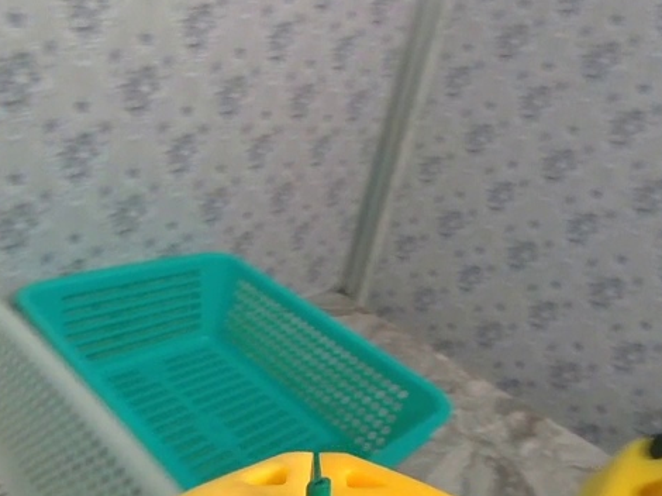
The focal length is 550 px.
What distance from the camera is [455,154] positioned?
32.17 inches

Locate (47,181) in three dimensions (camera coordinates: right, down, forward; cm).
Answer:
(-25.8, -6.1, 49.2)

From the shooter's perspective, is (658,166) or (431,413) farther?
(658,166)

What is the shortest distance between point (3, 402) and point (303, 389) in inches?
11.44

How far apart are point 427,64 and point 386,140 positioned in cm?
12.2

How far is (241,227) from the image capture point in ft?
2.34

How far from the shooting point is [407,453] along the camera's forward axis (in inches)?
16.94

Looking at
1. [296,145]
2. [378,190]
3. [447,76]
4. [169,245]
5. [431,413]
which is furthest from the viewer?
[378,190]

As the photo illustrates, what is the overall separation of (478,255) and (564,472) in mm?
318

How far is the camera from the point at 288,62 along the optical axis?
66.2 cm

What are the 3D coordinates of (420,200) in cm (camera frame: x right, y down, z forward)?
(13.7, -7.2, 86.4)

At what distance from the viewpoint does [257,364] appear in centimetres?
63.8

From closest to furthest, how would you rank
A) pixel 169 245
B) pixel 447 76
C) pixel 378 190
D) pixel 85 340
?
1. pixel 85 340
2. pixel 169 245
3. pixel 447 76
4. pixel 378 190

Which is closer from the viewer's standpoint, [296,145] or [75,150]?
[75,150]

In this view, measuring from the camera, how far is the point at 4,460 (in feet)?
1.40

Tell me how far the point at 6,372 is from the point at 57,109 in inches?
8.99

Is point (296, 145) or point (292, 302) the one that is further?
point (296, 145)

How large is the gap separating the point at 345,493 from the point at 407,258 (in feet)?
2.72

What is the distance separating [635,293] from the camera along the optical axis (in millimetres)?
690

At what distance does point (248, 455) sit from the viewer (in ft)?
1.68

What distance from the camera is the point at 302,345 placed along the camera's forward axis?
0.60 m

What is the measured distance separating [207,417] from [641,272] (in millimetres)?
539

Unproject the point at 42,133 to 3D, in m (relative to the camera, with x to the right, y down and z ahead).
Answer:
(-0.251, -0.100, 0.474)
